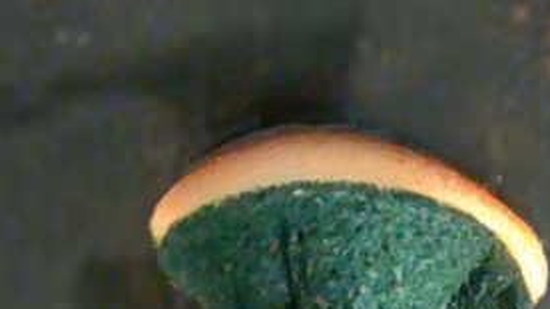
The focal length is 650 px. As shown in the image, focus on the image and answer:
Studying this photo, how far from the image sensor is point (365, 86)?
0.310ft

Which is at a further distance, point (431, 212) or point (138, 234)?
point (138, 234)

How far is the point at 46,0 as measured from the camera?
0.315 ft

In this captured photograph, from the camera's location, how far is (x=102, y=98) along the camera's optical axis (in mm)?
97

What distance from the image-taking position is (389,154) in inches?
3.13

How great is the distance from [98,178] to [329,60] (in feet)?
0.12

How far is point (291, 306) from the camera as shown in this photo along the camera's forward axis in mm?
78

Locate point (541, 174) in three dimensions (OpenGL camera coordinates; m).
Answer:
(0.041, -0.003, -0.097)

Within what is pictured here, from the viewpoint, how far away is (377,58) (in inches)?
3.71

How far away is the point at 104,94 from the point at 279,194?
0.04 meters

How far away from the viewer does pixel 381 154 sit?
0.08 metres

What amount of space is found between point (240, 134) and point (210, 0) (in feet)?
0.07

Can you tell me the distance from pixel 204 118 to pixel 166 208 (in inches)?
0.57

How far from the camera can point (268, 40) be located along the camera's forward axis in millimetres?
96

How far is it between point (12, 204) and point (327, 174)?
50 millimetres

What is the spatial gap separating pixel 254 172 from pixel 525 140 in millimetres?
44

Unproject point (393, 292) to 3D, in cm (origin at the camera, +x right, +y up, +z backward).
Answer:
(1.4, -1.6, -7.6)

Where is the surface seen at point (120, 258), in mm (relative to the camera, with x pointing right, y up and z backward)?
(-22, -15, -99)

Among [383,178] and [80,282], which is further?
[80,282]

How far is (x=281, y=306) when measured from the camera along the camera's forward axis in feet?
0.26

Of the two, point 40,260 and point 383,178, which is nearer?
point 383,178
